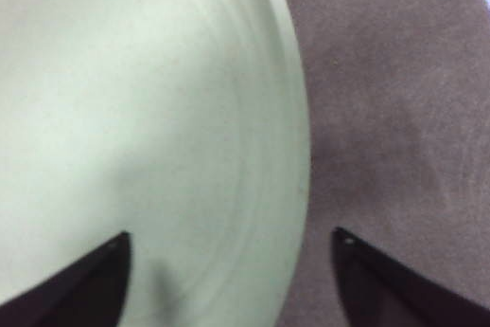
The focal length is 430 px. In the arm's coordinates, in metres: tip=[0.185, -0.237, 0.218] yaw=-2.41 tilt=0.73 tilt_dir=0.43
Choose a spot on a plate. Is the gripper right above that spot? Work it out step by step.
Plate: pixel (113, 81)
Spot straight below the gripper: (246, 237)
Offset right in the image ~ -0.055 m
Offset up in the image ~ 0.051 m
Image right, in the arm's axes = (cos(yaw), sin(yaw)) = (cos(-2.41), sin(-2.41)) = (-0.744, -0.668)
Image up, in the arm's axes = (-sin(yaw), cos(yaw)) = (0.668, -0.744)
Move = offset right * image right + offset up * image up = -0.055 * (-0.744, -0.668) + 0.051 * (0.668, -0.744) = (0.075, -0.001) m
New position = tip + move = (0.185, -0.237) + (0.075, -0.001) = (0.260, -0.238) m
Distance to move = sqrt(0.075**2 + (-0.001)**2) = 0.075 m
Lined up (within 0.02 m)? 0.075 >= 0.02, so no
